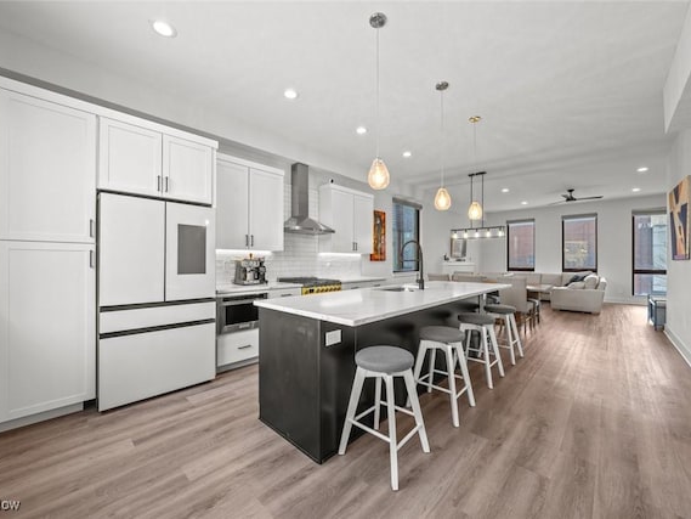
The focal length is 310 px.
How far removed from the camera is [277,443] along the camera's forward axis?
6.71 ft

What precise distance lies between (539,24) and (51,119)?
360cm

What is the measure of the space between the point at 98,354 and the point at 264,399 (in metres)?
1.38

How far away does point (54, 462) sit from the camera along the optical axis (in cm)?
183

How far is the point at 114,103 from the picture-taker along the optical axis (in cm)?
288

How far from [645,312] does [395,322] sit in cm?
788

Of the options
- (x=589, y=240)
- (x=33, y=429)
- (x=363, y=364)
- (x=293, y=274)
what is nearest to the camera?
(x=363, y=364)

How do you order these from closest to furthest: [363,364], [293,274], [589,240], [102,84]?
[363,364] < [102,84] < [293,274] < [589,240]

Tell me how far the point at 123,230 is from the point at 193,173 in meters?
0.84

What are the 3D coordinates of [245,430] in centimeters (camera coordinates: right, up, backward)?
(-71, -121, -219)

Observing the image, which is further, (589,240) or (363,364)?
(589,240)

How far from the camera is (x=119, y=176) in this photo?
2.53 m

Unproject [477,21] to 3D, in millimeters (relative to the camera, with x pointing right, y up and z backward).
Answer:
(928, 1673, -2196)

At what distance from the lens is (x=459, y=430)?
7.21 feet

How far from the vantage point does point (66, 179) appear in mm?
2301

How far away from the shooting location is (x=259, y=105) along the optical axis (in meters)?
3.42

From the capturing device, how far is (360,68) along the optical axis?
9.02 feet

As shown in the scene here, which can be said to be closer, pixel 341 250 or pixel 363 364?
pixel 363 364

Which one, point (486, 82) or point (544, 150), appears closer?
point (486, 82)

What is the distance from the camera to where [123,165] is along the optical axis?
255cm

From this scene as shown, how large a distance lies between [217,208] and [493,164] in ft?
15.3

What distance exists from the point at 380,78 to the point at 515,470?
3.16 m

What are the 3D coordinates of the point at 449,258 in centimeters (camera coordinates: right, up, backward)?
(308, 4, -923)
